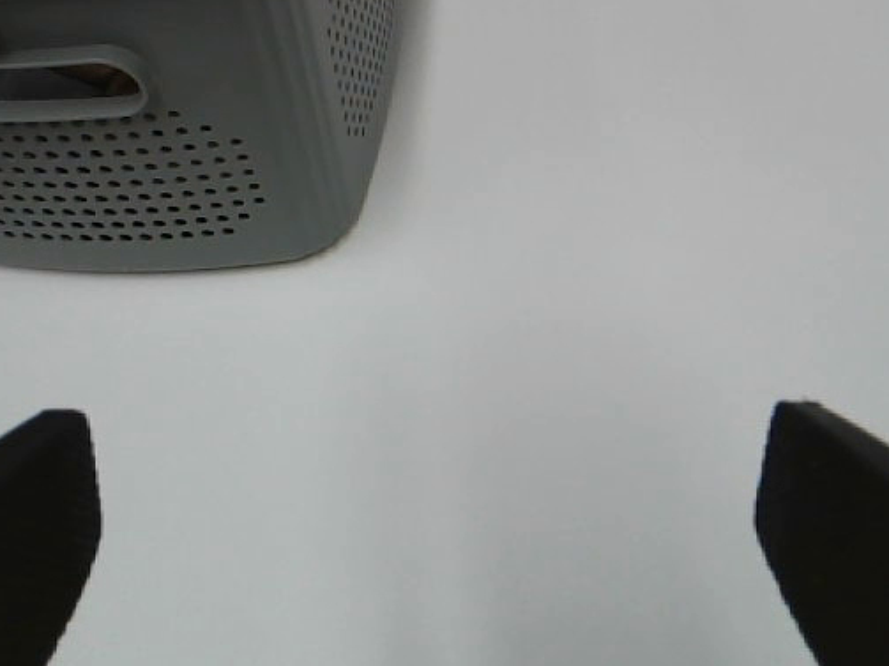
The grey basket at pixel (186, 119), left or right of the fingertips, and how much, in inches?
3.9 inches left
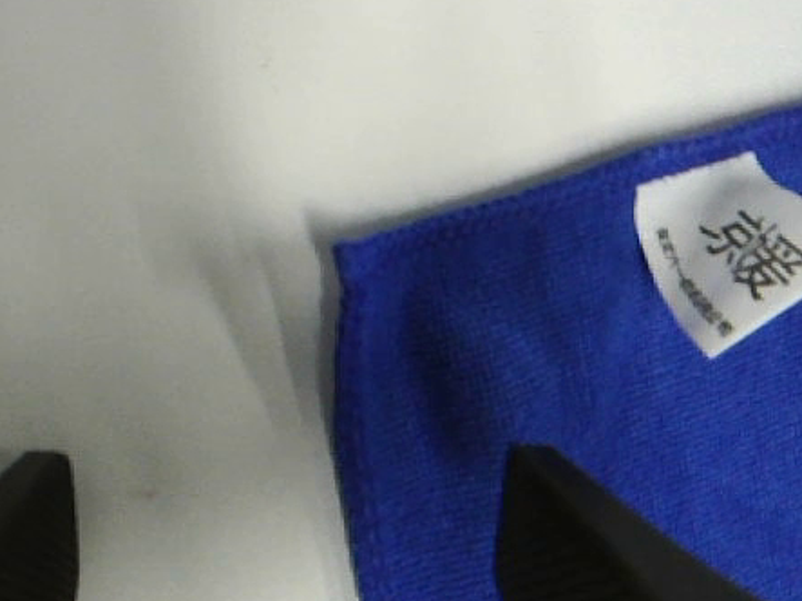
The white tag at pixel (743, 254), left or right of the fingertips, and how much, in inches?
2.8 inches right
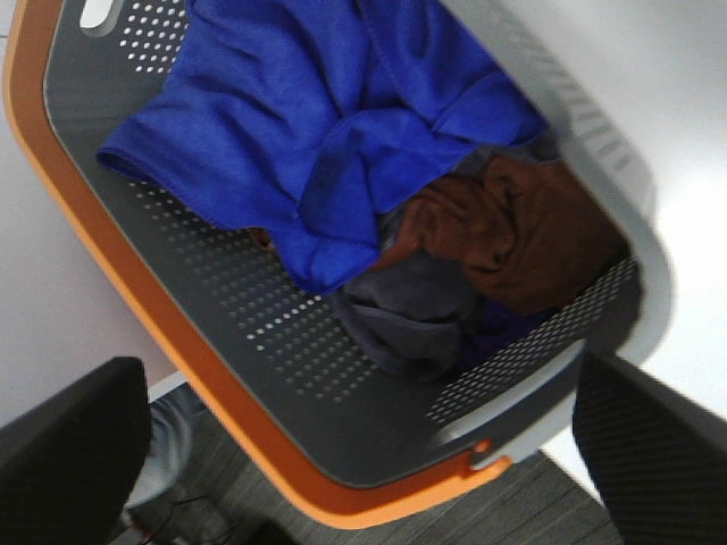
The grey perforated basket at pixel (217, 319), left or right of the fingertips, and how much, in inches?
3.7 inches left
